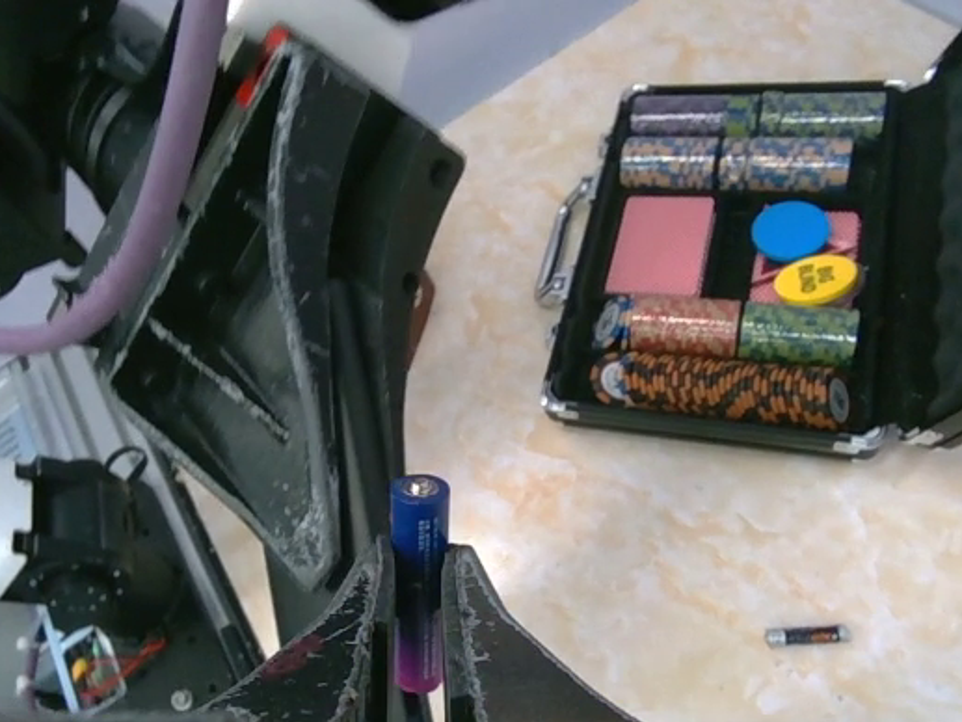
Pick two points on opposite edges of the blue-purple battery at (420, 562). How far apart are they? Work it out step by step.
True size: about 3.9 cm
Opposite edges: (420, 475), (420, 693)
Size in pixels = 693 - 475 = 218 px
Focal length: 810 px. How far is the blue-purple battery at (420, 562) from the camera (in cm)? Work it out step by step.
Depth = focal length * true size / size in pixels = 810 * 3.9 / 218 = 14.5 cm
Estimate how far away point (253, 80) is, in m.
0.184
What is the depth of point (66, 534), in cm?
45.8
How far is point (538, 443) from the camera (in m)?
0.560
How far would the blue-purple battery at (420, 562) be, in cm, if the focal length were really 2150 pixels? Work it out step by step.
Depth = focal length * true size / size in pixels = 2150 * 3.9 / 218 = 38.5 cm
